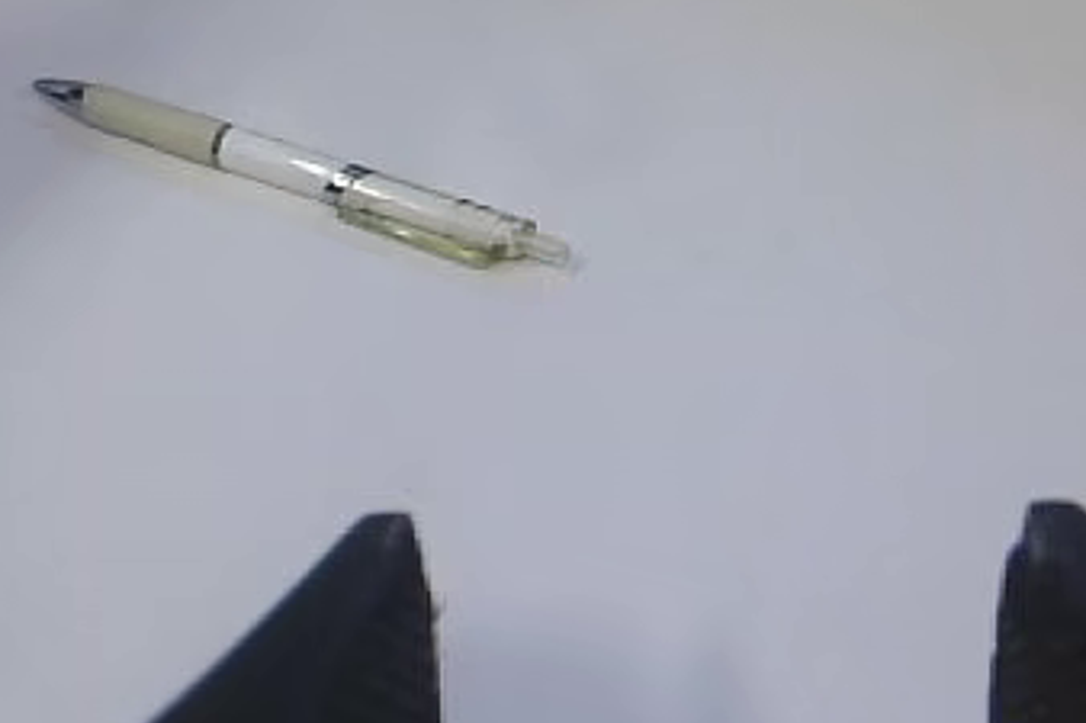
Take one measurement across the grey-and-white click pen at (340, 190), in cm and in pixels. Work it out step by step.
Actual span ≈ 14.9 cm
Edges: (36, 92), (568, 265)
Apparent span = √((568 − 36)² + (265 − 92)²) = 559 px
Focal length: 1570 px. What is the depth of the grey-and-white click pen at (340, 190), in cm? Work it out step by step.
Depth = focal length × actual span / apparent span = 1570 × 14.9 / 559 = 41.8 cm
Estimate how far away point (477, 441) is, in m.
0.371
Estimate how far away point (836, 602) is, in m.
0.353
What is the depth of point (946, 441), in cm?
38.0
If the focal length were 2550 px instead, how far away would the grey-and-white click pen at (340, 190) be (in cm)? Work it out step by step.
Depth = focal length × actual span / apparent span = 2550 × 14.9 / 559 = 68.0 cm
